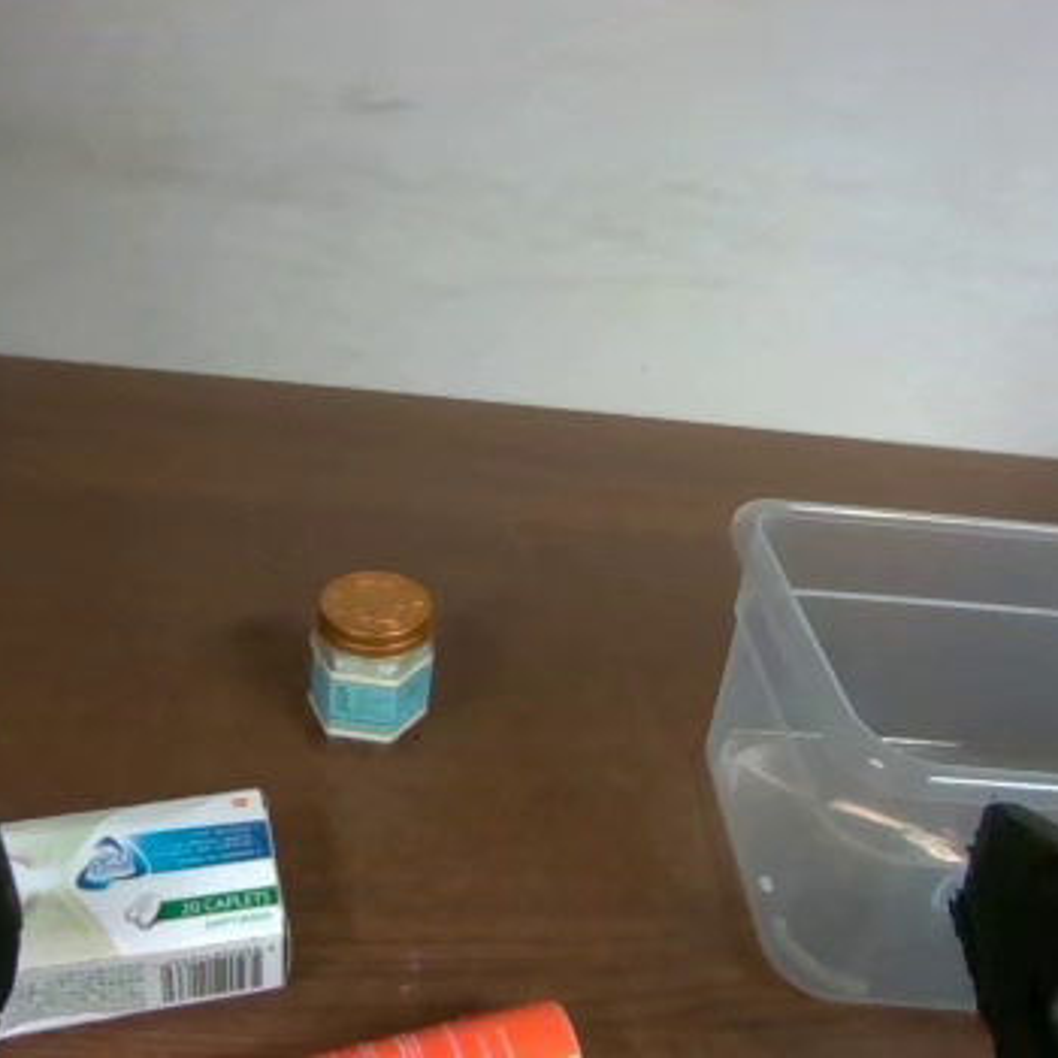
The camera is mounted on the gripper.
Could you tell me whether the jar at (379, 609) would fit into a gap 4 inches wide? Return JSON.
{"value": true}
